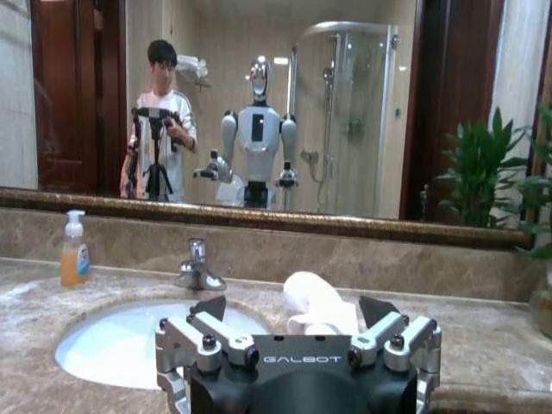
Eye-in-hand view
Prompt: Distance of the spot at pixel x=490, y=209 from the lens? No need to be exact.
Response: It's 90 cm away.

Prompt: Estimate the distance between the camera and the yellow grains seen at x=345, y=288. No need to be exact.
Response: I can't see the yellow grains here.

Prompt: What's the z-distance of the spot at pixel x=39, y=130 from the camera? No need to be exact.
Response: 141 cm, roughly.

